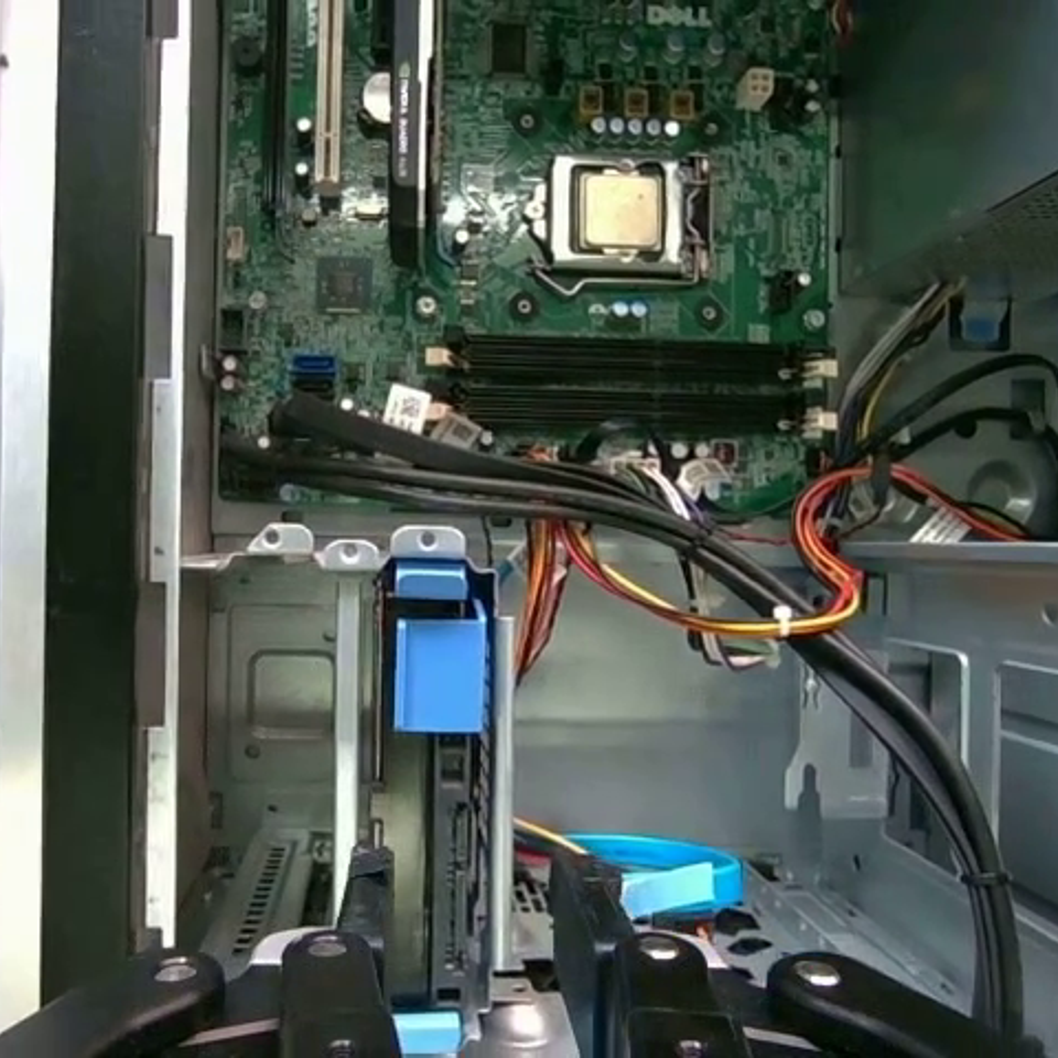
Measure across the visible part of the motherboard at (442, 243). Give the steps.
Physical size ≈ 24.4 cm
Edge pixels: (220, 237), (829, 254)
Size in the image = sqrt((829 - 220)^2 + (254 - 237)^2) = 609 px
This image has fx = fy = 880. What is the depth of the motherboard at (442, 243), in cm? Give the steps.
Depth = focal length * physical size / size in the image = 880 * 24.4 / 609 = 35.3 cm
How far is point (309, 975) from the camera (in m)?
0.099
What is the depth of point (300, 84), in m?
0.339
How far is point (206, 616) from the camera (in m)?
0.345
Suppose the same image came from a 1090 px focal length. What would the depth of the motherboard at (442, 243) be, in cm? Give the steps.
Depth = focal length * physical size / size in the image = 1090 * 24.4 / 609 = 43.7 cm
